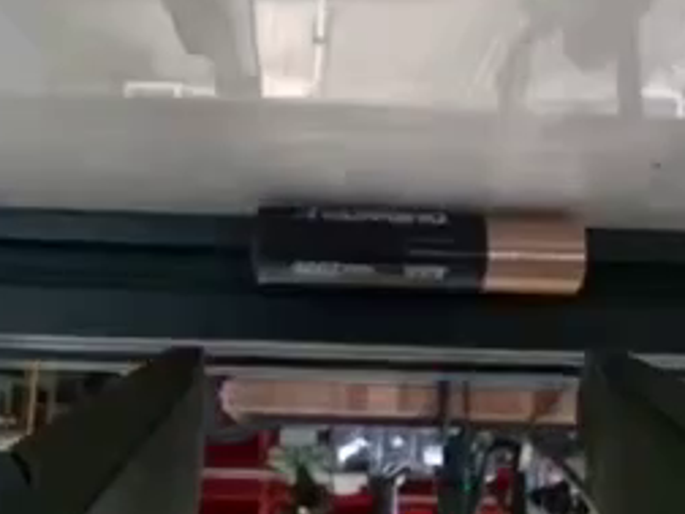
Give me a length estimate for the black-and-copper battery @ [322, 243].

1.7 inches

open gripper how much for the black-and-copper battery @ [322, 243]?

0.4 inches

